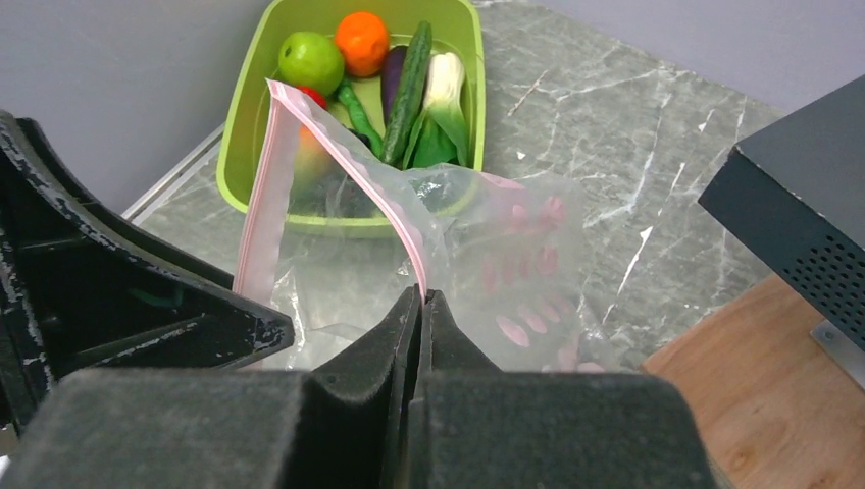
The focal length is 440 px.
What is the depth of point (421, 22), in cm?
58.1
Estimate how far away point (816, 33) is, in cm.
51.9
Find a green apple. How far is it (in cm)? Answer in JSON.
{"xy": [310, 56], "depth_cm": 53.2}
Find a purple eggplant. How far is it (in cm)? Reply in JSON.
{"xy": [395, 60], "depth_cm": 57.1}
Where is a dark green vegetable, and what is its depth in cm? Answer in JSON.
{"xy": [409, 92], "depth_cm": 51.5}
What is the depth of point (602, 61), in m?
0.638
